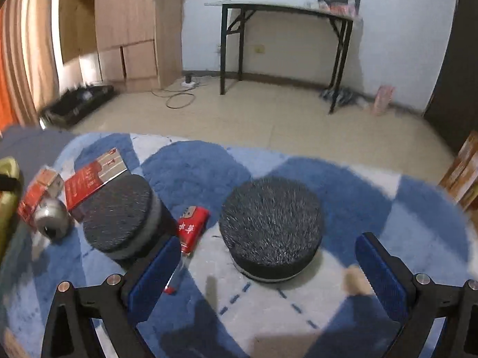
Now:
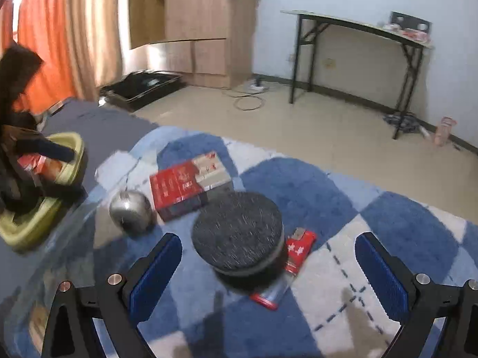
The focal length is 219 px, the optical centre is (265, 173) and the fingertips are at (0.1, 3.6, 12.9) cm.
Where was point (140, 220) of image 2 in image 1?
[60, 226]
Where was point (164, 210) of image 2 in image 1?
[76, 211]
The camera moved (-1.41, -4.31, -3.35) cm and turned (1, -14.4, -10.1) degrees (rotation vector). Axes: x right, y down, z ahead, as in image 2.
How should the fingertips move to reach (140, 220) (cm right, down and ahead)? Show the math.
Same point in image 1: (60, 226)
Lens distortion: too large to triangulate
Estimated depth ~ 23.1 cm
Right of the camera ~ -15.4 cm
Down from the camera ~ 5.8 cm
From the fingertips = (right, down, depth) - fingertips = (-15.4, 5.8, 23.1) - (0.1, 3.6, 12.9) = (-15.5, 2.2, 10.2) cm
Would the fingertips close on that exact spot? no
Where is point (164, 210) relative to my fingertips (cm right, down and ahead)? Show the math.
Same point in image 1: (76, 211)
Lens distortion: too large to triangulate
Estimated depth ~ 24.3 cm
Right of the camera ~ -12.3 cm
Down from the camera ~ 4.5 cm
From the fingertips = (right, down, depth) - fingertips = (-12.3, 4.5, 24.3) - (0.1, 3.6, 12.9) = (-12.4, 0.9, 11.4) cm
Would the fingertips close on that exact spot? no
